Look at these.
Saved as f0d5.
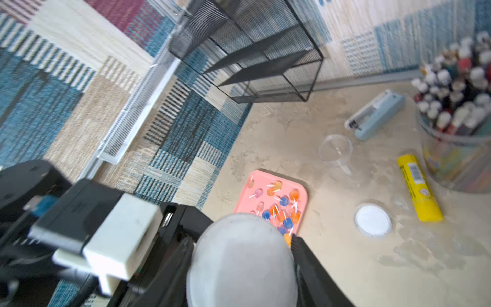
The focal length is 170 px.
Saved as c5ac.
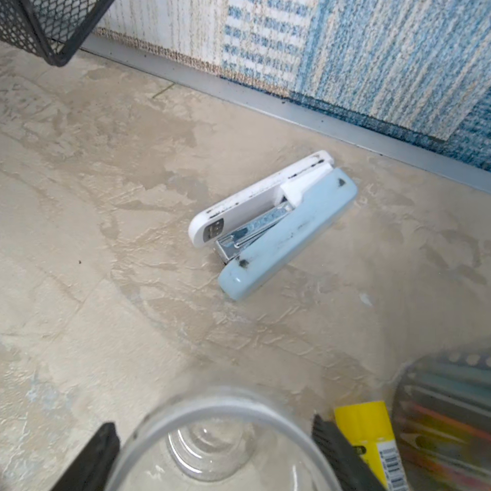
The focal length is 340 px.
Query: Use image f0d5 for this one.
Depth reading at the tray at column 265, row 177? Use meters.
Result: Somewhere near 0.528 metres.
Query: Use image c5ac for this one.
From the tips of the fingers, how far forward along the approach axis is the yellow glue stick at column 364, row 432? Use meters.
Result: Roughly 0.046 metres ahead of the tips.
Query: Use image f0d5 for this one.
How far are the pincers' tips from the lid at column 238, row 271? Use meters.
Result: 0.020 metres.
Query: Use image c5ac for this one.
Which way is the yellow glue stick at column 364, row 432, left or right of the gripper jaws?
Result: Confirmed: right.
